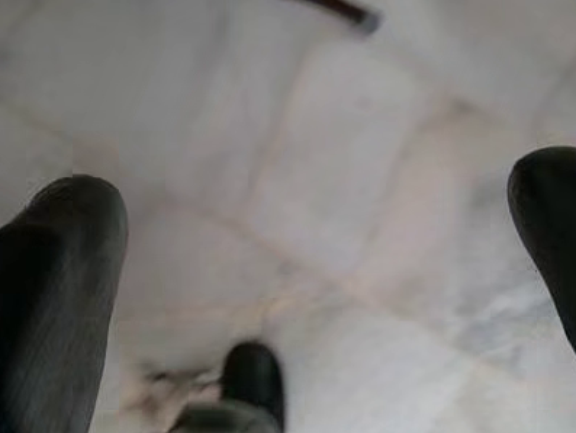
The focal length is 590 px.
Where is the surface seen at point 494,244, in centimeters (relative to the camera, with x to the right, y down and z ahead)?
(22.8, 3.2, 66.3)

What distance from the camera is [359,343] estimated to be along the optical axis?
65.3 centimetres

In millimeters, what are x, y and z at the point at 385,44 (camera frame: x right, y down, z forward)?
(116, -205, 698)

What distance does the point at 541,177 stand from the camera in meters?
0.098

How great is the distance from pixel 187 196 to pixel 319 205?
152mm

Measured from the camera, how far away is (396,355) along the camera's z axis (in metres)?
0.652

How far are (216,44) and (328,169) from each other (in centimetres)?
20.7

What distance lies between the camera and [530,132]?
689 millimetres

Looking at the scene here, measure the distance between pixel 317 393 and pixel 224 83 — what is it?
368mm

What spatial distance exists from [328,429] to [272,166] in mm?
296

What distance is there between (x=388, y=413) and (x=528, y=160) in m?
0.591

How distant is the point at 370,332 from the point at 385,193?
154 mm

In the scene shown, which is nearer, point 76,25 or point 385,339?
point 385,339

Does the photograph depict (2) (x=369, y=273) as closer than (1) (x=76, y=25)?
Yes

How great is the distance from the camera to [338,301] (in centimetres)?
65.6

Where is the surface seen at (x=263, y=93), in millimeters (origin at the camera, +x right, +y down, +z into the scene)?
(-29, -143, 682)

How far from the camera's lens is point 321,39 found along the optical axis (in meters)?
0.694

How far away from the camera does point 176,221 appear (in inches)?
26.20

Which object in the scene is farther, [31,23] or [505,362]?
[31,23]

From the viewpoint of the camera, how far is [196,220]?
26.18 inches

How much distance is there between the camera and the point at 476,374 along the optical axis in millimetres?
651
